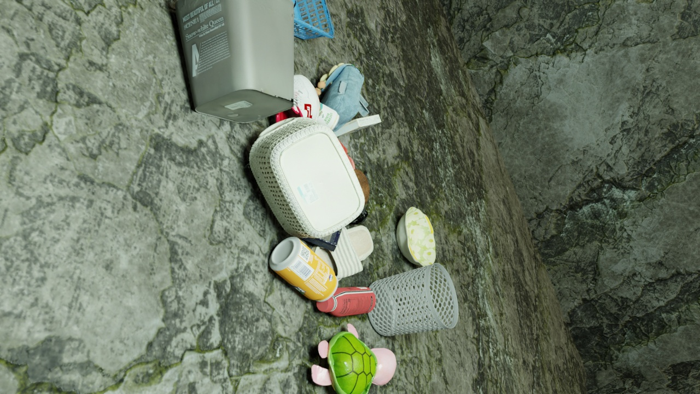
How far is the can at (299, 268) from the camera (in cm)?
101.7
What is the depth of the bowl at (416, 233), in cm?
152.2
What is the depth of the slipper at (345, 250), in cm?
120.2
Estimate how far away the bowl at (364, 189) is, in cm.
134.8
